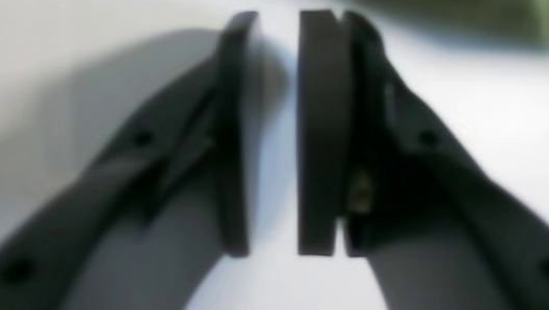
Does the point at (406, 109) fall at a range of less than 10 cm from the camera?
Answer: Yes.
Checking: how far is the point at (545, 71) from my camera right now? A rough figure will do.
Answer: Approx. 14 cm.
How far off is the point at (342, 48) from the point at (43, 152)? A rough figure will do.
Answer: Approx. 6 cm.
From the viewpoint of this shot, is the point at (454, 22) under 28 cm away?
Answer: Yes.
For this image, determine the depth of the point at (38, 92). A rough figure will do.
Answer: Approx. 11 cm.
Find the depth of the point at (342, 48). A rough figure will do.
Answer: Approx. 9 cm.
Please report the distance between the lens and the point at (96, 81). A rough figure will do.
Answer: Approx. 12 cm.
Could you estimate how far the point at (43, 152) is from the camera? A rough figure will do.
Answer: Approx. 11 cm.
